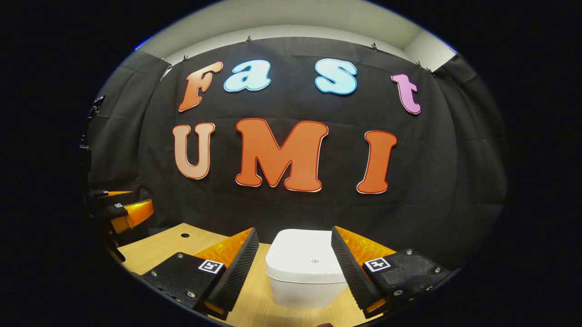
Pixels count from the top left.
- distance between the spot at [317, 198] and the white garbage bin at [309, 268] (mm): 374
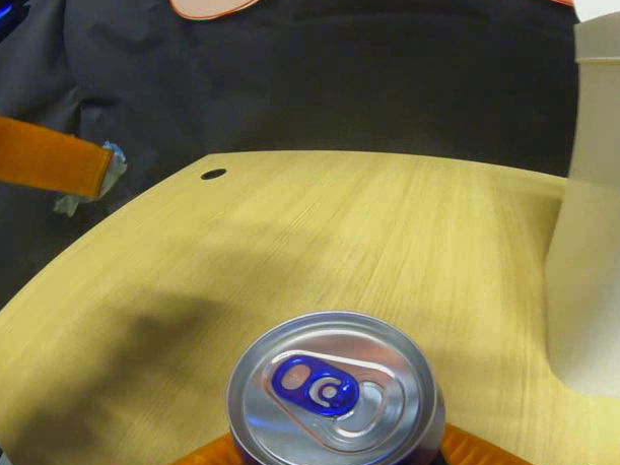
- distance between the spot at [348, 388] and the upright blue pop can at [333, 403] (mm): 7
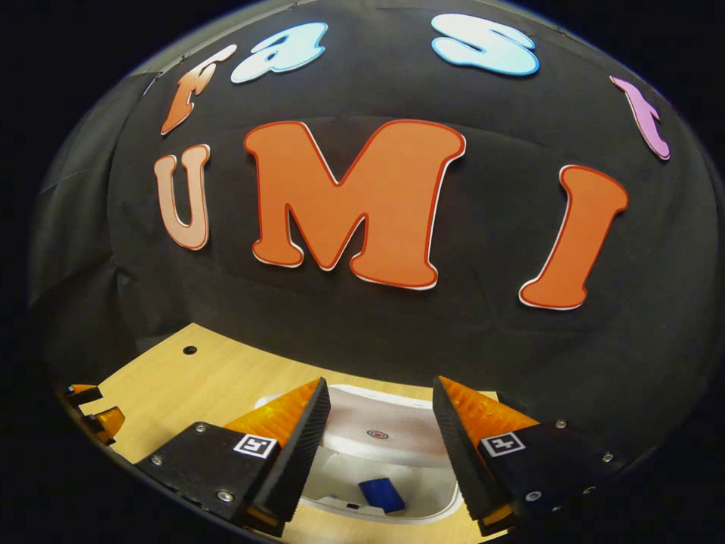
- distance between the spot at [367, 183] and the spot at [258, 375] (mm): 625
